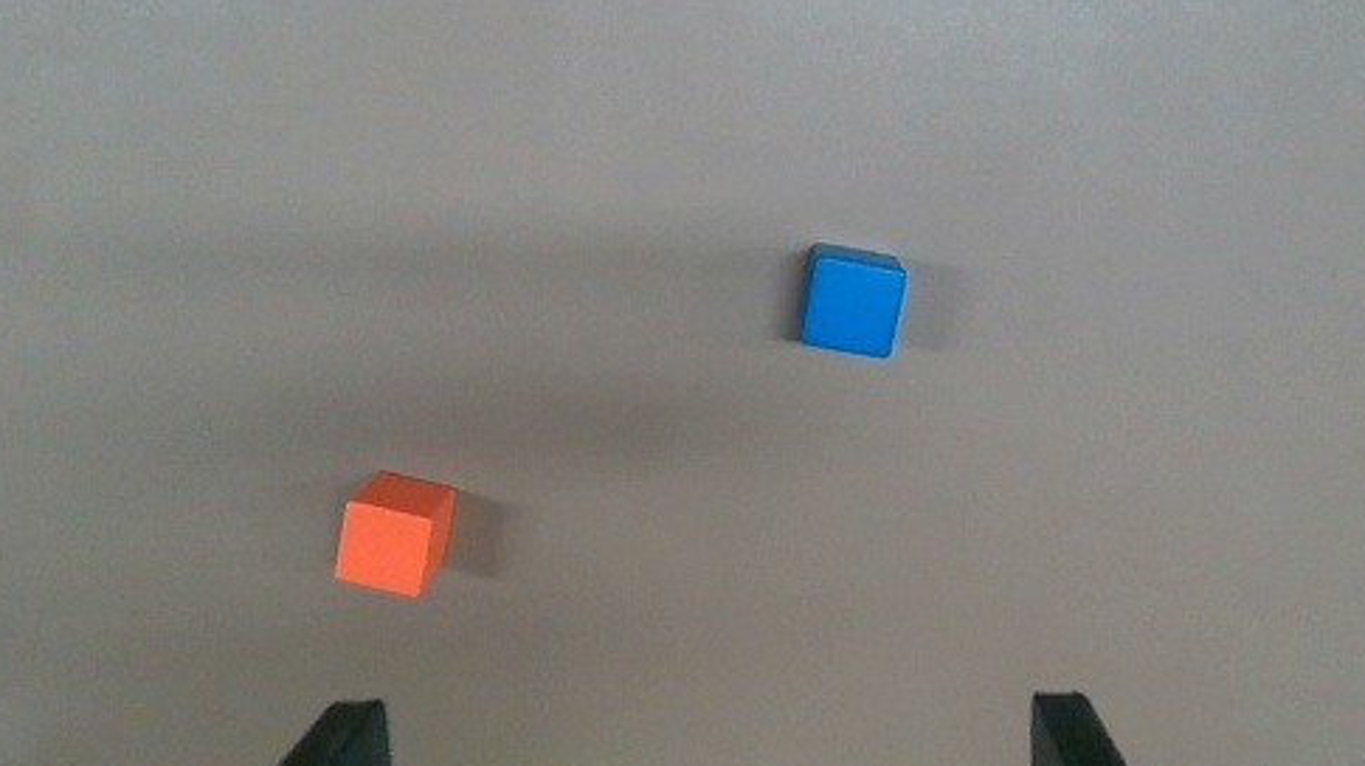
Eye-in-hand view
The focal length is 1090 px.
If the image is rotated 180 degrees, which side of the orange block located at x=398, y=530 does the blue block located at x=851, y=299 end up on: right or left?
Left.
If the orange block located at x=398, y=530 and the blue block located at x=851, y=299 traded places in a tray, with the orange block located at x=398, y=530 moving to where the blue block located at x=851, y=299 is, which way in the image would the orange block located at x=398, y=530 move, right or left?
Right.
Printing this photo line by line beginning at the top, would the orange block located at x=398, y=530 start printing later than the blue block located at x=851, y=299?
Yes.
